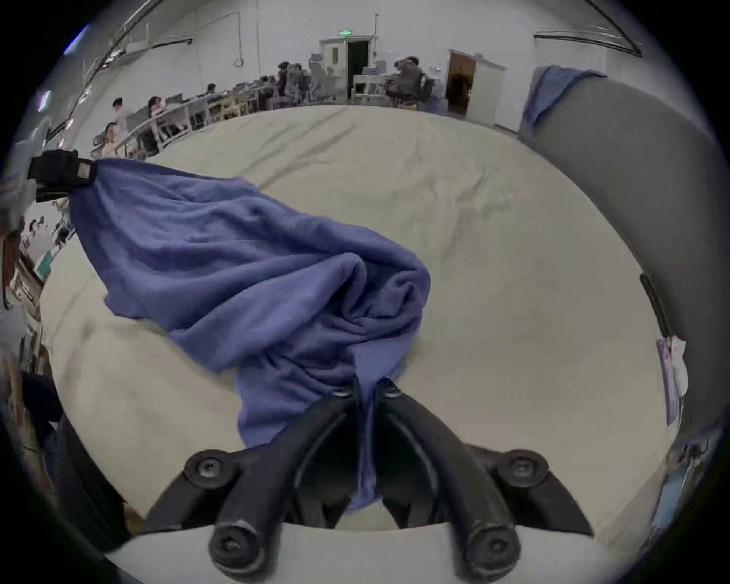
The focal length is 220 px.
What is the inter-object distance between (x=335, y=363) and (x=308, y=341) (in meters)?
0.019

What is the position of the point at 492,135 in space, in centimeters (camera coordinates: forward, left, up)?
(67.7, -56.1, 69.3)

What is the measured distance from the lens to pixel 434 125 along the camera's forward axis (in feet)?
1.927

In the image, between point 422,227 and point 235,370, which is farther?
point 422,227

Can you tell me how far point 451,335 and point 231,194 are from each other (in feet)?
0.932

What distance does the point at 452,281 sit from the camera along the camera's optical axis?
176 millimetres

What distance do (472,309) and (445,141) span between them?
50.9 cm

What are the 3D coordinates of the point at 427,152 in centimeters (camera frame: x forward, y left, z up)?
(36.9, -12.7, 28.5)

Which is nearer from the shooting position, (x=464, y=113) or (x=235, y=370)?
(x=235, y=370)

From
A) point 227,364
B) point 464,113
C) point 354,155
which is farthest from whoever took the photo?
point 464,113

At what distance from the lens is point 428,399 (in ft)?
0.406

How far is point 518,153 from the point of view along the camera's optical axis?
1.744 feet

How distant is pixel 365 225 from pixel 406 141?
13.74 inches

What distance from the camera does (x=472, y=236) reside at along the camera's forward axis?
21.4 centimetres

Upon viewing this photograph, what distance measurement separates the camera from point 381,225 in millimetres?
214

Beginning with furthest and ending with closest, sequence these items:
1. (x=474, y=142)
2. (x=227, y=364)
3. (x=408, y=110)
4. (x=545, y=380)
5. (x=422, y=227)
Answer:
1. (x=408, y=110)
2. (x=474, y=142)
3. (x=422, y=227)
4. (x=545, y=380)
5. (x=227, y=364)

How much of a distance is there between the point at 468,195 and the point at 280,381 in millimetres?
316

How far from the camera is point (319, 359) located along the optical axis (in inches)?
4.40

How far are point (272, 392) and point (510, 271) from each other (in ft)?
0.747

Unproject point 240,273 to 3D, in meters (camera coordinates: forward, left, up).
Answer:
(0.136, 0.088, 0.013)

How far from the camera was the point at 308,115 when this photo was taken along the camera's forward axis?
624mm

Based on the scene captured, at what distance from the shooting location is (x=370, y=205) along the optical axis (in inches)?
9.25

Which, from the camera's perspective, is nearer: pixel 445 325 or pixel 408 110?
pixel 445 325
